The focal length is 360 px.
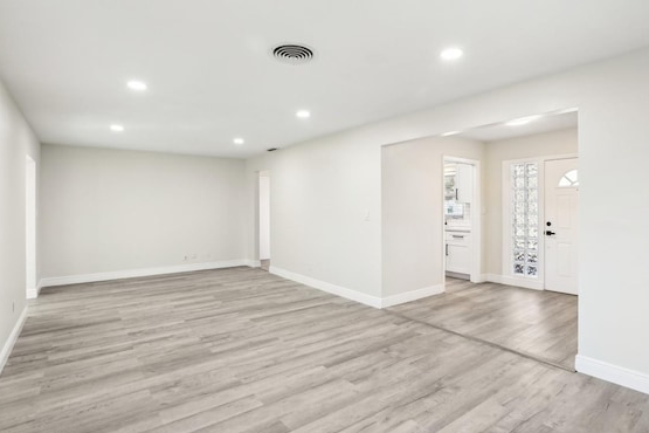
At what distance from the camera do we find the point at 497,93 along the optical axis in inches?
132

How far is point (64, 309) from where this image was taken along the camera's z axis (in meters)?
5.04

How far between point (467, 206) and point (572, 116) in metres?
2.56

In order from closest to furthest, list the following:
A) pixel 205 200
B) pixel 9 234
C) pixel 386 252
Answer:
pixel 9 234 < pixel 386 252 < pixel 205 200

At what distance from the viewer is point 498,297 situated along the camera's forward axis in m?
5.24

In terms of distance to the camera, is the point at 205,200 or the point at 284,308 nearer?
the point at 284,308

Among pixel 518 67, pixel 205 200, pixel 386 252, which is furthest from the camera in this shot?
pixel 205 200

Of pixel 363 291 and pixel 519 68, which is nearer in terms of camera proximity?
pixel 519 68

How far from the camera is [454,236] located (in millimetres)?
6693

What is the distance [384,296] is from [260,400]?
8.44 feet

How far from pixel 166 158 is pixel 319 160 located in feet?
12.1

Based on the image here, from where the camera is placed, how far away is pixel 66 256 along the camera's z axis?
6769mm

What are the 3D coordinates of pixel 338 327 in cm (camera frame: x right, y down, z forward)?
(17, 127, 411)

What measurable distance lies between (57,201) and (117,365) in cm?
482

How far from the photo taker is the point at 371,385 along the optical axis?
2.75 m

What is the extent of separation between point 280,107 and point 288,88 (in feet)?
2.17

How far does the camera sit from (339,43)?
8.32 feet

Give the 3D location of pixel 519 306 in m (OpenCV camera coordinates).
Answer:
(2.68, 1.23, 4.79)

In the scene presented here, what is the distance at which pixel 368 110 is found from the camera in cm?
426

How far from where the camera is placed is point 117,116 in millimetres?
4625

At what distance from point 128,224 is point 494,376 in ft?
23.0

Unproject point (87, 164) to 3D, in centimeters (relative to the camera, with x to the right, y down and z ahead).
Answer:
(-444, -98, 691)
